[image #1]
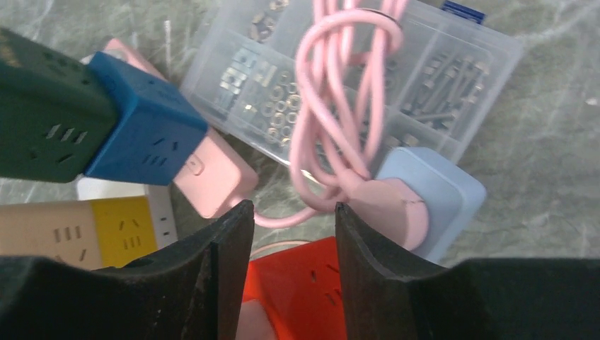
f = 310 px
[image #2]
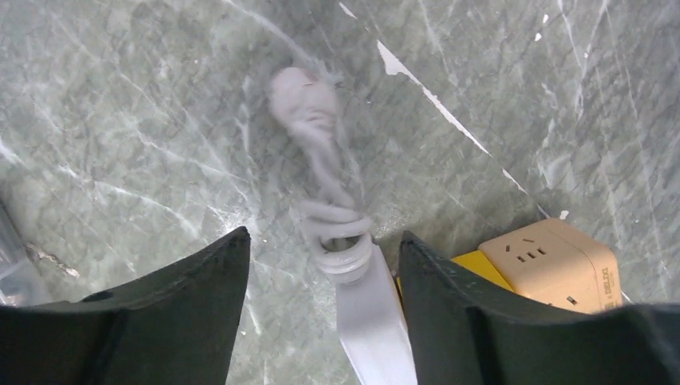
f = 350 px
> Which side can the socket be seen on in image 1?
Left.
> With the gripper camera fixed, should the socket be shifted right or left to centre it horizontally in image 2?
Left.
